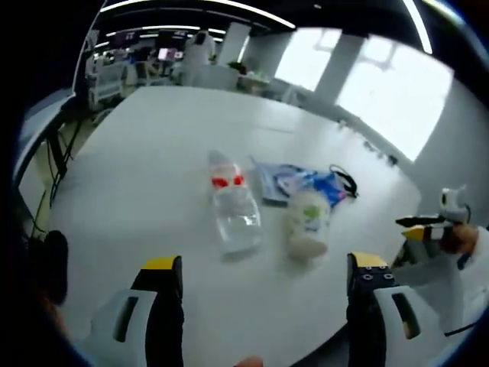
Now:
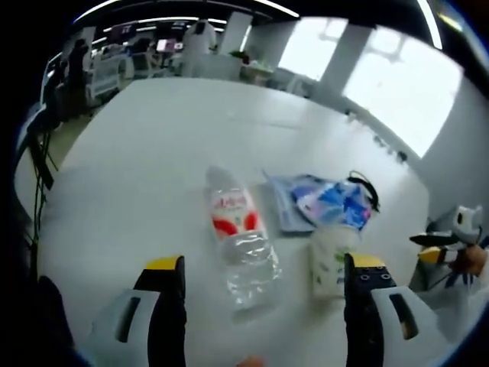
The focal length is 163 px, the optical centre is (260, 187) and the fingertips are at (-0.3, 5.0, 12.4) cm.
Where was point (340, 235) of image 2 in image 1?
[309, 198]
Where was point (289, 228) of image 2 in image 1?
[270, 197]
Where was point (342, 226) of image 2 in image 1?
[311, 192]
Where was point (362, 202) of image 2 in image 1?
[336, 186]
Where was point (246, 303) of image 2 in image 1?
[234, 248]
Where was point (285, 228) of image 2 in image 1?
[266, 197]
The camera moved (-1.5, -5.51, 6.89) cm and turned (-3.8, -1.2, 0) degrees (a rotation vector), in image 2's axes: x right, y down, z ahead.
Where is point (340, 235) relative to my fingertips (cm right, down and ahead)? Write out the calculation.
Same point in image 1: (309, 198)
Lens distortion: too large to triangulate
Depth by eye: about 16.2 cm
Right of the camera: about 9.0 cm
Down from the camera: about 5.4 cm
From the fingertips = (right, down, depth) - fingertips = (9.0, 5.4, 16.2) - (-0.3, 5.0, 12.4) = (9.3, 0.4, 3.8) cm
Between the fingers? no
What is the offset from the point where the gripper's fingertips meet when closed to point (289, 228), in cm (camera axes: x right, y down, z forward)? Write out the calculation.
Same point in image 1: (270, 197)
Lens distortion: small
With the camera's turn undone = (270, 197) rotated by (3.8, 1.2, 0) degrees = (273, 186)
Parallax in y = 186 - 228 = -42 px
Pixels from centre = 186 - 187 = -1 px
Depth = (focal length * move down - pixels from centre * move ahead) / parallax = (163 * (-5.51) - (-1) * 6.89) / (-42) = (-898.13 - (-6.89)) / (-42) = -891.24 / (-42) = 21.2 cm
Right of the camera: about 3.8 cm
Down from the camera: about 5.5 cm
From the fingertips = (right, down, depth) - fingertips = (3.8, 5.5, 21.2) - (-0.3, 5.0, 12.4) = (4.1, 0.5, 8.8) cm
Between the fingers? no
